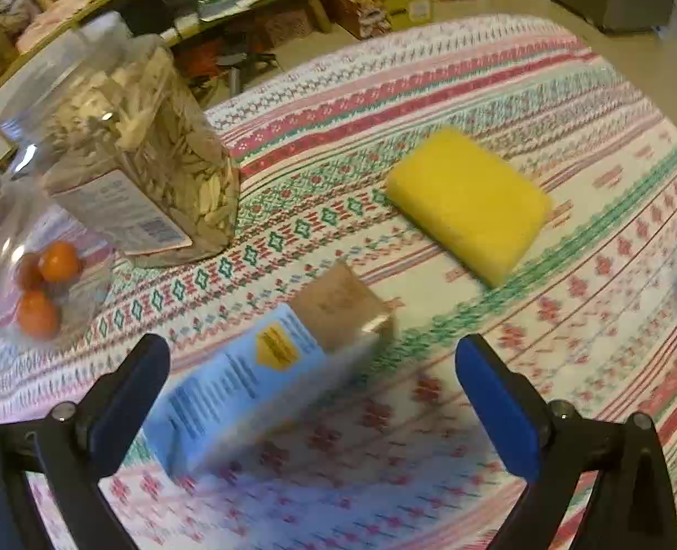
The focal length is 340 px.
80 mm — is the spot at (454,487) closer than that to the camera? -> Nope
depth of the spot at (300,180)
Answer in a sentence. -> It's about 220 mm away.
Give me the range from the camera to the spot at (464,502). Tell me briefly. -> Depth: 133 mm.
Where along the depth axis is the spot at (293,91), counting from the camera? Answer in a sentence. -> It's about 260 mm away.
How much distance separates the camera from the spot at (471,245)? Tell me briefly. -> Depth: 164 mm.
